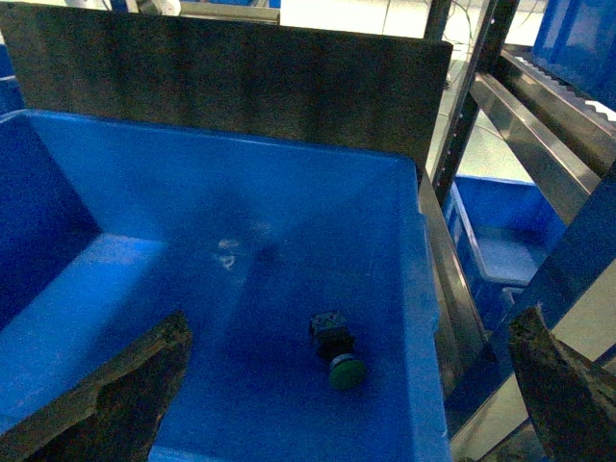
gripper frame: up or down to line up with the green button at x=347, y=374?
Down.
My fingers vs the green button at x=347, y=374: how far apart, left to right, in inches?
0.8 inches right.
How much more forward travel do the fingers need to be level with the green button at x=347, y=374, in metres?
~0.171 metres.
